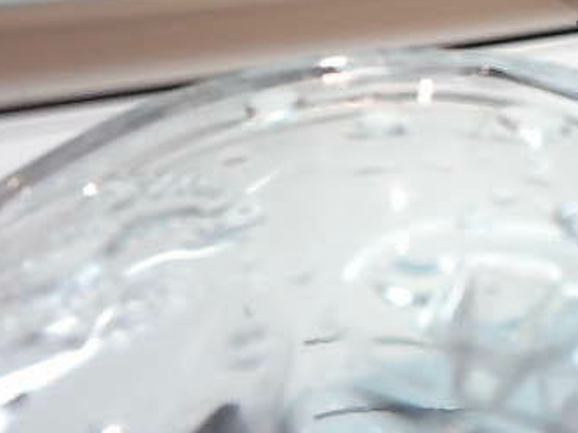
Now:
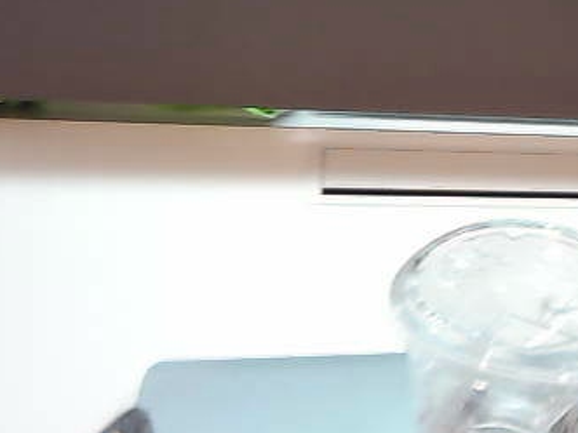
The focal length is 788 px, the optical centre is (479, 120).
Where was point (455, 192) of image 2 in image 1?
[167, 85]
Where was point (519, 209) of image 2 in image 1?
[281, 96]
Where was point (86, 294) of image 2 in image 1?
out of view
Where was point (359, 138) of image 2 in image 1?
out of view
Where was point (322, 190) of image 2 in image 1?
out of view
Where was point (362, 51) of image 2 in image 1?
out of view
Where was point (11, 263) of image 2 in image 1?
out of view
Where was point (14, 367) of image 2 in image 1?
out of view
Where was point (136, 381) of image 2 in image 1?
out of view
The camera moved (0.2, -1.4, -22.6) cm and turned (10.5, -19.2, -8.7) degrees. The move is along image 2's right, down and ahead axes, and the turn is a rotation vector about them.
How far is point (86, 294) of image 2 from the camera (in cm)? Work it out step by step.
In image 1: out of view, so can't triangulate
Depth ~ 47.4 cm
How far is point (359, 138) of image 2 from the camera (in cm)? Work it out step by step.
In image 1: out of view, so can't triangulate
Depth ~ 73.1 cm
